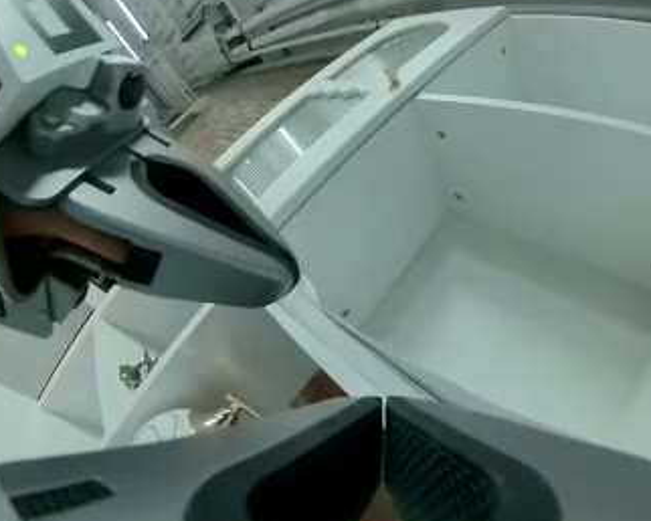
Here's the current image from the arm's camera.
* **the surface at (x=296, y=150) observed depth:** 16.3 inches
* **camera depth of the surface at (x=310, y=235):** 14.2 inches
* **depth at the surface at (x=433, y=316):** 17.3 inches
